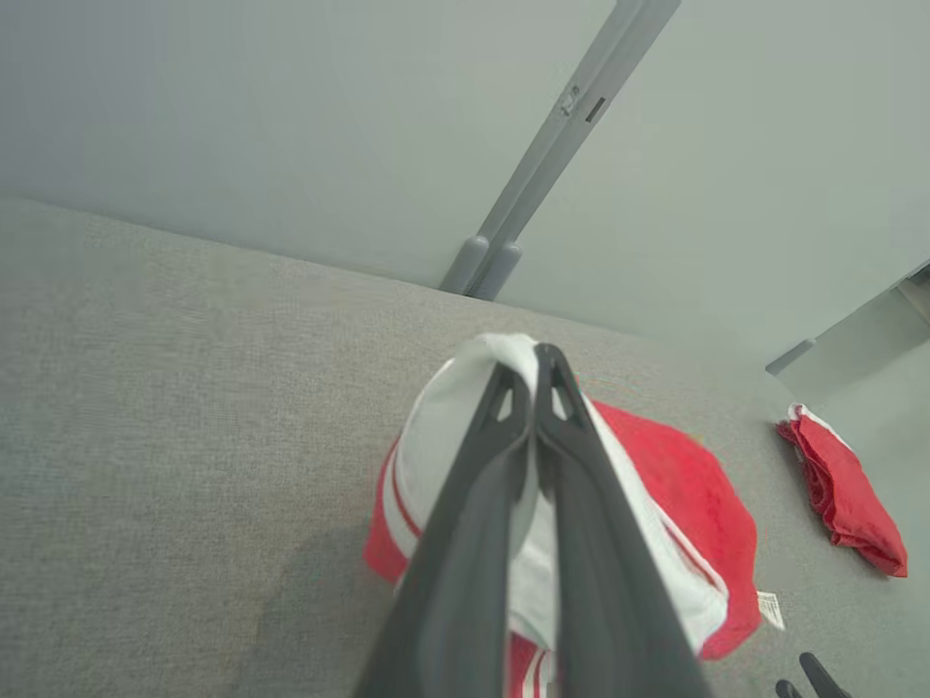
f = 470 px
* **the cloth at x=847, y=494 observed depth:** 0.48 meters
* **the grey post at x=536, y=154 distance from viewpoint:** 0.66 meters
* **the cloth at x=847, y=494 length estimate:** 0.20 meters
* **Euclidean the cloth at x=847, y=494–the grey post at x=536, y=154:** 0.55 meters
